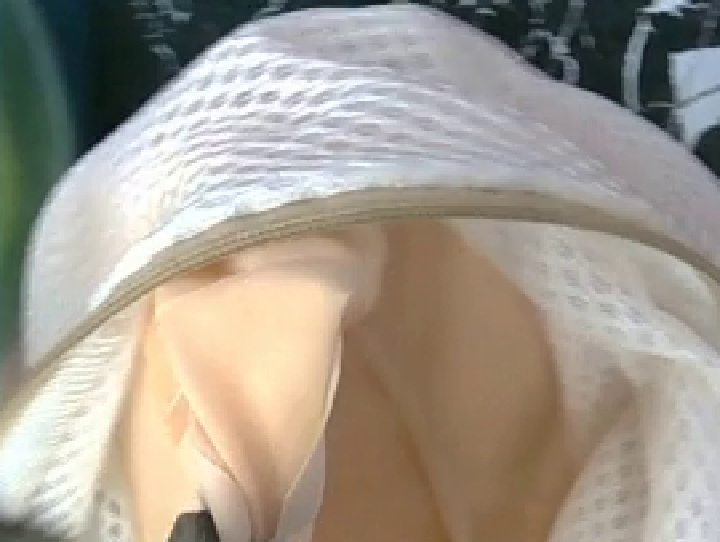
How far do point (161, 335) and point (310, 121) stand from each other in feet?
0.127

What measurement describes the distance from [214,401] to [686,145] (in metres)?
0.150

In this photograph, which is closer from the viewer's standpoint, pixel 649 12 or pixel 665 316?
pixel 665 316

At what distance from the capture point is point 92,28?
0.310m

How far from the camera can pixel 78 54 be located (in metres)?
0.307

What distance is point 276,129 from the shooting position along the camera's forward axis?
158 mm

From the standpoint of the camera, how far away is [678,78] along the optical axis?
9.78 inches

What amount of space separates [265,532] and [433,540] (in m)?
0.074

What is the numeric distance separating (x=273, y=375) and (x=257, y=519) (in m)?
0.020

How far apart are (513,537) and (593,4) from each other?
127mm

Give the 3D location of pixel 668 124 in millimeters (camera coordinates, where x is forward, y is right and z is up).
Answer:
(249, 68, 32)

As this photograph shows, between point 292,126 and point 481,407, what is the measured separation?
0.226 ft

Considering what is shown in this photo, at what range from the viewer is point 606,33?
0.833ft

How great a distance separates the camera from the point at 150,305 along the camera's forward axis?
0.150 metres

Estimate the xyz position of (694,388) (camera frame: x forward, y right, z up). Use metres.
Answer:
(0.179, 0.055, -0.020)

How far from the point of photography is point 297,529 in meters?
0.137

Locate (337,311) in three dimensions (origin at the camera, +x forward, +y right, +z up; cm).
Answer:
(14.2, -0.3, -0.6)

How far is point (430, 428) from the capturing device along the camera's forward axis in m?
0.198

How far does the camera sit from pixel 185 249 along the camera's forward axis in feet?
0.464
